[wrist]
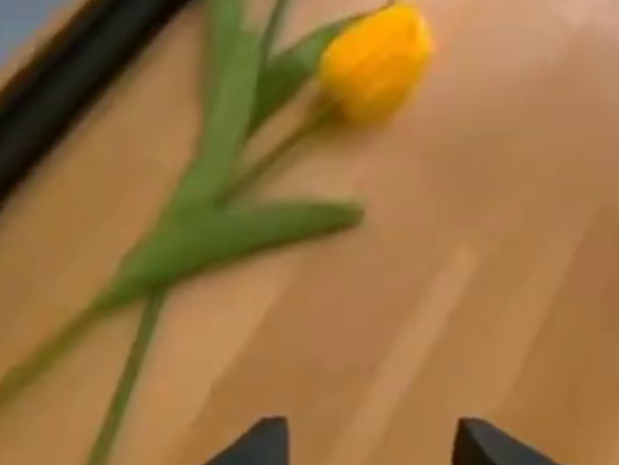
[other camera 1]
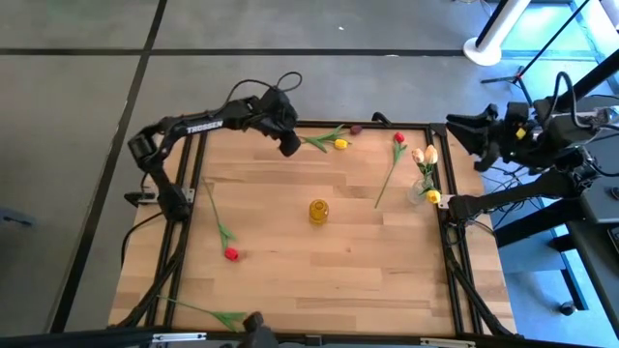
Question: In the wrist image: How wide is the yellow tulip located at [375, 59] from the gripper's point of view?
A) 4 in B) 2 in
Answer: B

